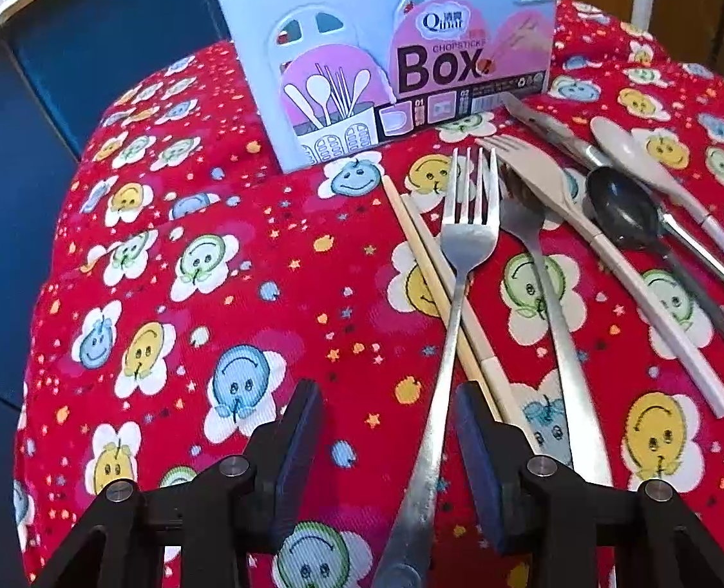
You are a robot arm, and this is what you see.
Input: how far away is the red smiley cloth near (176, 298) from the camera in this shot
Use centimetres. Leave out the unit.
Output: 17.7
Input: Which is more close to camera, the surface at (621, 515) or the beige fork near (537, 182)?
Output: surface at (621, 515)
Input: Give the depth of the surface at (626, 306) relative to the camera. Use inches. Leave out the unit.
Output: 5.0
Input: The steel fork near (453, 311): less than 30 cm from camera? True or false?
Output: true
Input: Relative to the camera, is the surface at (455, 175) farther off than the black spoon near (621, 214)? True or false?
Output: true
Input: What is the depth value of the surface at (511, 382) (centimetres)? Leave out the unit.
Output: 12.5
